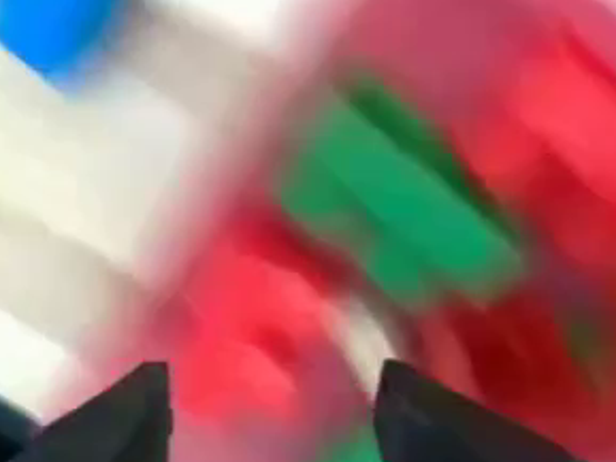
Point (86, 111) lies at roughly 22.6 cm from the camera.
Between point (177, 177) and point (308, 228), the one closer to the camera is point (308, 228).
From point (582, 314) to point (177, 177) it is 13.0 cm.
